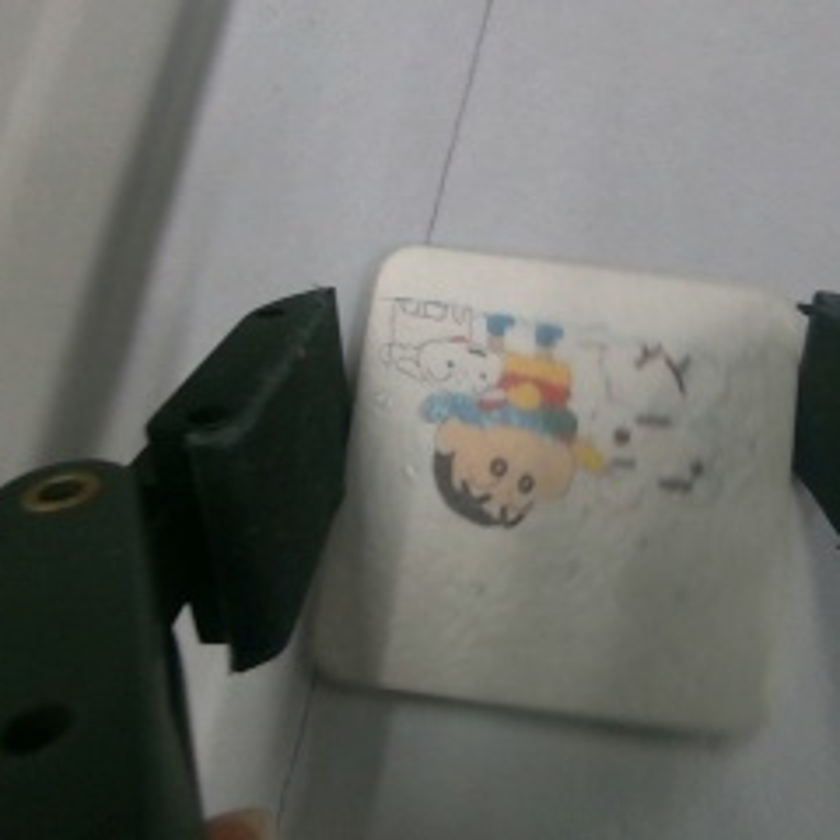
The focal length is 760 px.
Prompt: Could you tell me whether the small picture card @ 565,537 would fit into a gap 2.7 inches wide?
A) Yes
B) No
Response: A)

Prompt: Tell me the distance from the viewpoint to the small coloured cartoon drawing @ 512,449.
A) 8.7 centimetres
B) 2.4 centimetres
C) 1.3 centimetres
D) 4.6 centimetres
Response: A)

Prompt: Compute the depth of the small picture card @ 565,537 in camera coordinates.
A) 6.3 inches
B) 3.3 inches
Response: B)

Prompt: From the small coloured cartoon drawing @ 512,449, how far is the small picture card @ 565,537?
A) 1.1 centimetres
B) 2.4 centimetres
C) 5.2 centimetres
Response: A)

